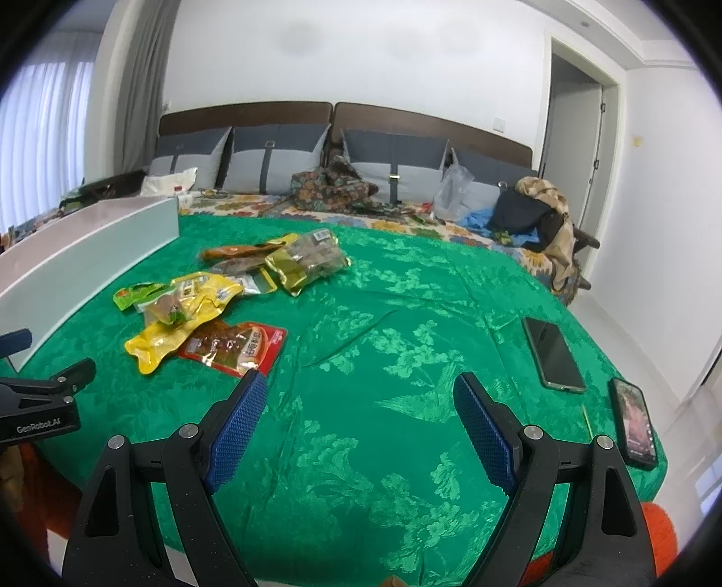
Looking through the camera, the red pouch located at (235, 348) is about 26.3 centimetres away.
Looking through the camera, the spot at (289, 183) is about 130.8 centimetres away.
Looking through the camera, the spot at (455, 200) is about 129.9 centimetres away.
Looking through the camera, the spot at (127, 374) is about 20.6 centimetres away.
